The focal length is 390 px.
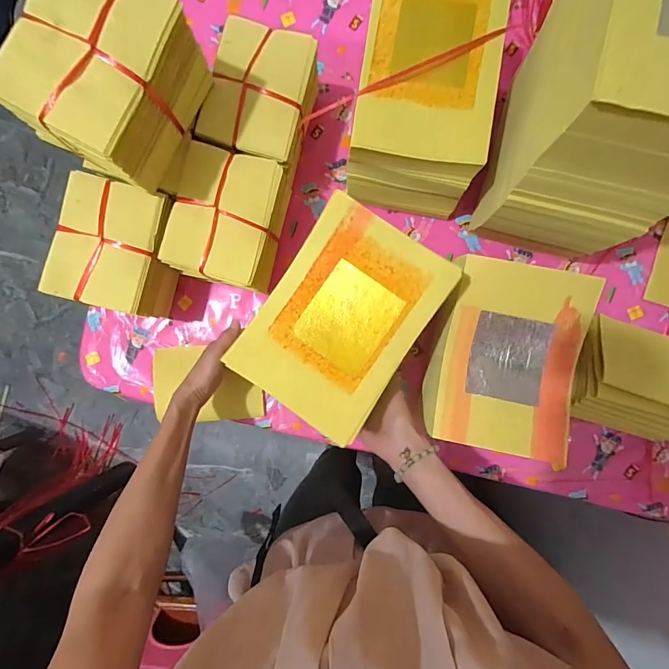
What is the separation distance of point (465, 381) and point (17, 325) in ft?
5.03

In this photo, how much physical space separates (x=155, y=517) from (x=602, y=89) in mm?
542

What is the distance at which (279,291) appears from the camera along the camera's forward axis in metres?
0.44

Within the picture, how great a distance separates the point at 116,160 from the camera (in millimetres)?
378

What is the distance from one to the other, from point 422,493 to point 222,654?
25.1cm

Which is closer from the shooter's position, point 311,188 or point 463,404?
point 463,404

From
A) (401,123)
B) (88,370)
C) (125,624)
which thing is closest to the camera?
(125,624)

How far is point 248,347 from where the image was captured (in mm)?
431

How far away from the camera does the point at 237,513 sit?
134.3cm

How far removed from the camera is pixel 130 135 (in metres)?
0.38

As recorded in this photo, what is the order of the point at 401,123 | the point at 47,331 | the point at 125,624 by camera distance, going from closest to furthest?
the point at 125,624 → the point at 401,123 → the point at 47,331

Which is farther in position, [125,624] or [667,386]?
[667,386]

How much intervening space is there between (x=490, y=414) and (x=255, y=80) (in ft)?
1.66

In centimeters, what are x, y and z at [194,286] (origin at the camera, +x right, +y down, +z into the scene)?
(-22.2, -7.6, 62.0)

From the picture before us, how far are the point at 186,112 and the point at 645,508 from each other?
82.7 centimetres

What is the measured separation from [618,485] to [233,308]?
642 millimetres

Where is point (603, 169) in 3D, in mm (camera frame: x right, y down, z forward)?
(260, -160, 378)

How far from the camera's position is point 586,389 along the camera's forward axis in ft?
1.66

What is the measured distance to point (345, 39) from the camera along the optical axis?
0.62m

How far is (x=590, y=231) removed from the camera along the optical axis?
0.46 m

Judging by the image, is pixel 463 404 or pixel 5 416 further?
pixel 5 416

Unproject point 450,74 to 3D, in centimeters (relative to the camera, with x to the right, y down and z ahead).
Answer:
(13.6, -30.6, 46.1)

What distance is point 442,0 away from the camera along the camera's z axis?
1.504ft
